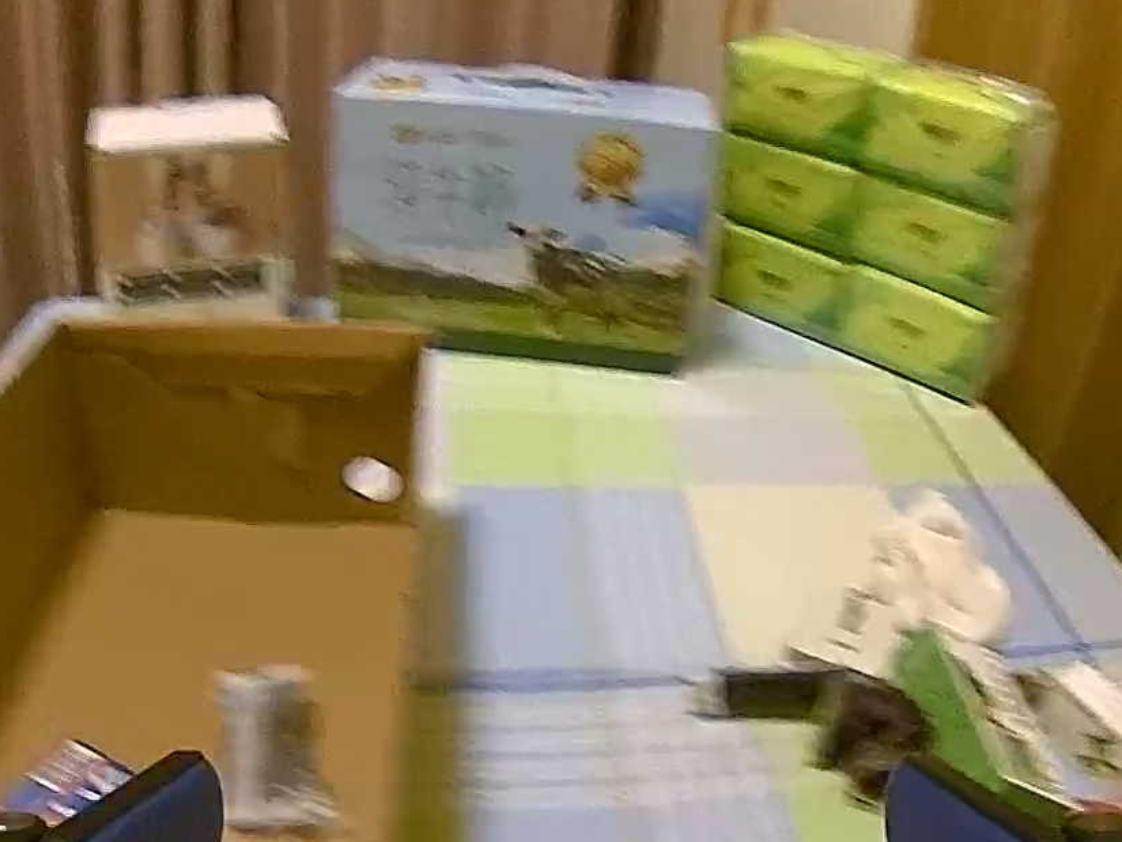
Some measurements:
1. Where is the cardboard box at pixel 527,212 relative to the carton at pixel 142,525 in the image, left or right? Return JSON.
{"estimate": "right"}
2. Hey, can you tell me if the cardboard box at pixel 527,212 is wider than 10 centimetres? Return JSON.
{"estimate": true}
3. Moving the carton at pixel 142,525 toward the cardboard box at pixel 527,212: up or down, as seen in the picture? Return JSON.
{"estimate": "up"}
